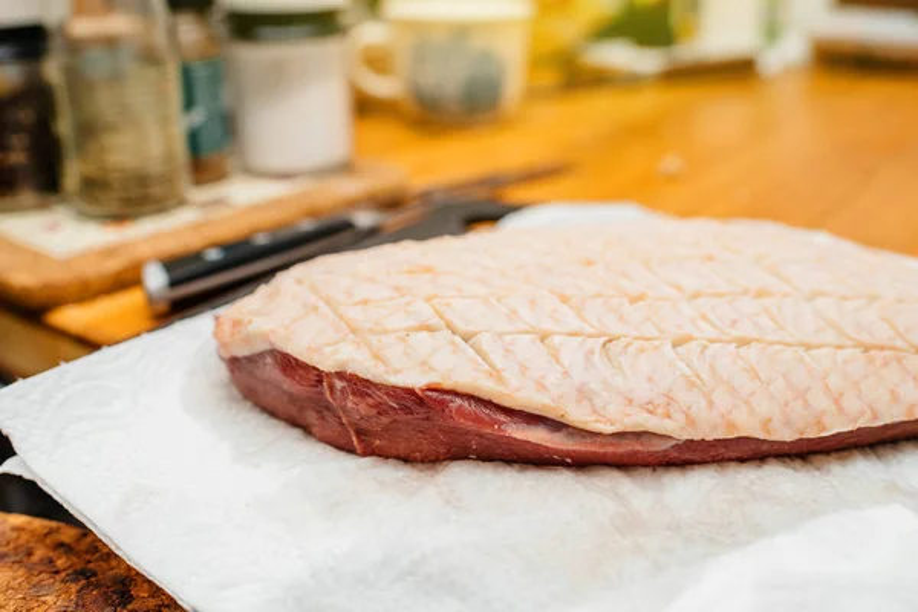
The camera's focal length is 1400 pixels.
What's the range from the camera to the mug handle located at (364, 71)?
1133 millimetres

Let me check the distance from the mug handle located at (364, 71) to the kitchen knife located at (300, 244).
406 millimetres

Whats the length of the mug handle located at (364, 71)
63 millimetres

